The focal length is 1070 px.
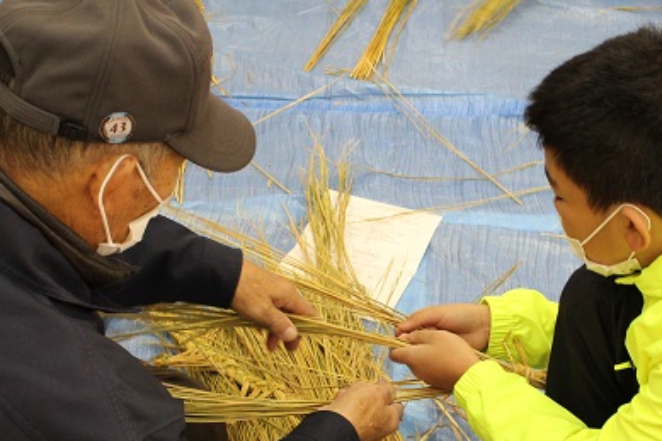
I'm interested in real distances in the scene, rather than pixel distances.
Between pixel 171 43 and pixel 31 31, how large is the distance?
13 cm

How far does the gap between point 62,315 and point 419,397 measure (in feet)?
2.28

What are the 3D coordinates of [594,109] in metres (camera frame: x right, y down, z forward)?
(0.31, -0.13, 1.23)

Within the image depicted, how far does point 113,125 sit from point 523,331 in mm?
847

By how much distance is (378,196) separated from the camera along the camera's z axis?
2.37 m

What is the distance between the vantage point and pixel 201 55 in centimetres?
115

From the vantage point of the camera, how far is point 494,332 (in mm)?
1709

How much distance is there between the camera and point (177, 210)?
2.26 m

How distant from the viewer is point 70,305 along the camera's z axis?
1.19 m

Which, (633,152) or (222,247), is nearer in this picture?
(633,152)

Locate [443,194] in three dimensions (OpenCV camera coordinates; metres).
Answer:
(0.25, -0.06, 2.37)

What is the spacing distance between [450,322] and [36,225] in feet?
2.49

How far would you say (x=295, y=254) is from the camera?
2172 millimetres

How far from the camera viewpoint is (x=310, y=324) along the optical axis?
68.3 inches

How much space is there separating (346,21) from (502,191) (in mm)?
758

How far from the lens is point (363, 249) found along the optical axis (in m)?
2.22

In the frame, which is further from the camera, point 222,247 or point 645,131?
point 222,247

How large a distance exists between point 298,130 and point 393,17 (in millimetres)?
524

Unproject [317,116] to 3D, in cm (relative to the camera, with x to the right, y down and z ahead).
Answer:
(-3, -24, 257)

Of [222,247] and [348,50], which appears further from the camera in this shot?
[348,50]

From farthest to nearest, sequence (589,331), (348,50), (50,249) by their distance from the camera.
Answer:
(348,50)
(589,331)
(50,249)

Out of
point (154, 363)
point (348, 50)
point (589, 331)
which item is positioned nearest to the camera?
point (589, 331)

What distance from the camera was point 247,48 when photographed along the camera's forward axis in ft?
9.19
